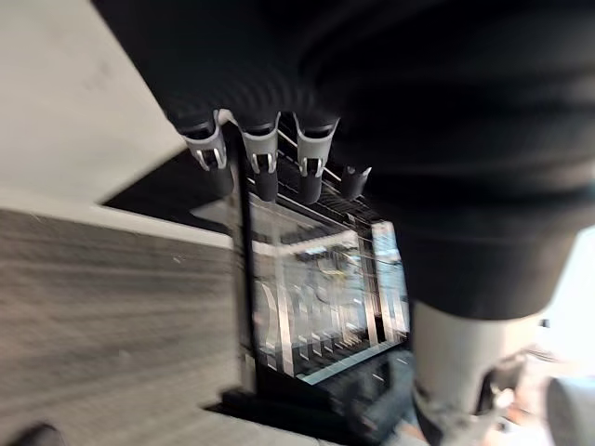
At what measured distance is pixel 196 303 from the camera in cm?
77.6

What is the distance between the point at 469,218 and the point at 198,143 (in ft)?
0.35

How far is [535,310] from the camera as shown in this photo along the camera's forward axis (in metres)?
0.13

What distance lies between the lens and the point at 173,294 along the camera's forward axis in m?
0.73

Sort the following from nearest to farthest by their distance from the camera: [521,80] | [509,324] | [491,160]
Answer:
[521,80]
[491,160]
[509,324]

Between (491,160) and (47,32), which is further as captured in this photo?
(47,32)

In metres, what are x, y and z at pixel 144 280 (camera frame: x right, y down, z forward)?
(-0.395, 0.124, 0.685)

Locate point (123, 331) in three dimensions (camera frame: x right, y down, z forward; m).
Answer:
(-0.408, 0.226, 0.623)

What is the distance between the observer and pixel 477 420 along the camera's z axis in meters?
0.18

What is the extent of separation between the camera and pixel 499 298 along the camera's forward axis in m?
0.13

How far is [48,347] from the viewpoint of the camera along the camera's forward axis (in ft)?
1.70

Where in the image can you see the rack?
[308, 308]

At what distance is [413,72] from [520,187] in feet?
0.18

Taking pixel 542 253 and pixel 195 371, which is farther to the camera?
pixel 195 371

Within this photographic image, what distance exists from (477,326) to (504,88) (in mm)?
119

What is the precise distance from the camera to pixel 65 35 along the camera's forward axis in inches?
7.58

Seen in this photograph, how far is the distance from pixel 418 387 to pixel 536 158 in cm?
17.8

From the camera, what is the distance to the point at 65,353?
53.5 centimetres
